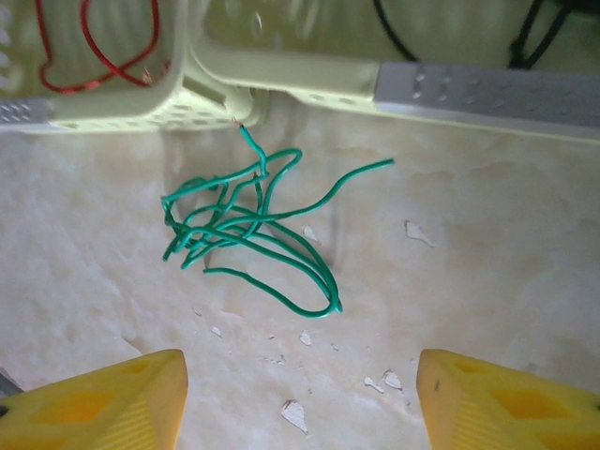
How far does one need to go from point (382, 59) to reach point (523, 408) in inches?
6.04

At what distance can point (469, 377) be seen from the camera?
7.4 centimetres

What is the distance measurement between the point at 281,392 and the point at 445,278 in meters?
0.10

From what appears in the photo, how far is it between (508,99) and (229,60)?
0.08m

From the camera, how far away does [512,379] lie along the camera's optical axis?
2.89 inches

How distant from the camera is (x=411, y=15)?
168 mm

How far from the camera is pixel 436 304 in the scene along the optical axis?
0.17 metres

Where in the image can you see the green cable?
(248,225)

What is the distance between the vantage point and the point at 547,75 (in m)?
0.08

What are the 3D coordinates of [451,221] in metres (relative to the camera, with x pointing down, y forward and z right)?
(-0.003, 0.166, 0.068)

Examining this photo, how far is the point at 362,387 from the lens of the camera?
0.599ft

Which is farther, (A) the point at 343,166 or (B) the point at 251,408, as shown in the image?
(B) the point at 251,408

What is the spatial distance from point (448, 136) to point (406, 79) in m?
0.08

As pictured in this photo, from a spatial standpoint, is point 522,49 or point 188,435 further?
point 188,435

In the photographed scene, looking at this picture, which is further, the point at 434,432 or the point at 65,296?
the point at 65,296

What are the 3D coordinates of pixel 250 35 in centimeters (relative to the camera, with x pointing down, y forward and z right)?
(-7.1, 13.5, -1.8)

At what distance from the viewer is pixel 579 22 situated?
14.5 cm

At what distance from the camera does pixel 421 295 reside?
172mm
